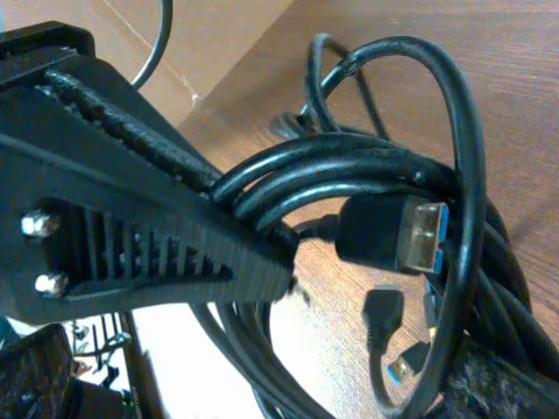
In camera coordinates, the point at (167, 221) has a depth of 8.7cm.
The real-world distance between the point at (167, 221) and the coils seen at (379, 162) is approximately 5.1cm.
The point at (544, 292) is at a depth of 26.4cm.
The z-distance from the camera to the blue-tipped USB plug seen at (408, 233) is 8.9cm.
In this image, the depth of the point at (299, 86) is roughly 62.5cm.
